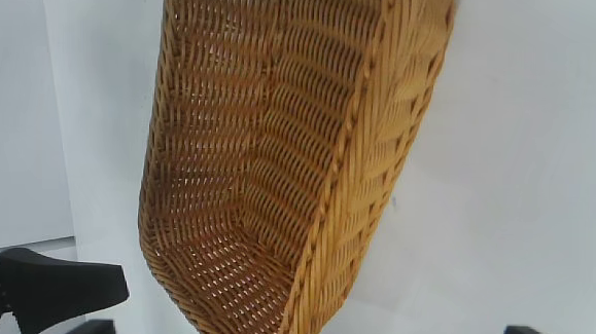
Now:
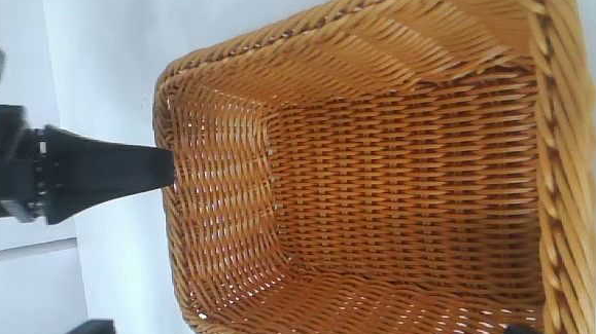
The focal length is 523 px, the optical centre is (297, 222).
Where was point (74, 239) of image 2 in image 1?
[72, 239]
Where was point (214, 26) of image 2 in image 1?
hidden
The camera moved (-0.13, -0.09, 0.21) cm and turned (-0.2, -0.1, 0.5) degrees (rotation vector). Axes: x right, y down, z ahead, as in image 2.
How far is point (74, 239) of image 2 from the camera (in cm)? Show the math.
Match in image 1: (72, 239)
Lens distortion: small
Corrected for the turn = (72, 239) rotated by (0.2, 0.1, -0.5) degrees = (73, 239)
Parallax in x = 73 − 74 = -1 px, too small to triangulate
Depth ≈ 91.4 cm
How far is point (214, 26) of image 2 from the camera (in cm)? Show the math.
Match in image 1: hidden, so can't triangulate
Depth ≈ 45.9 cm
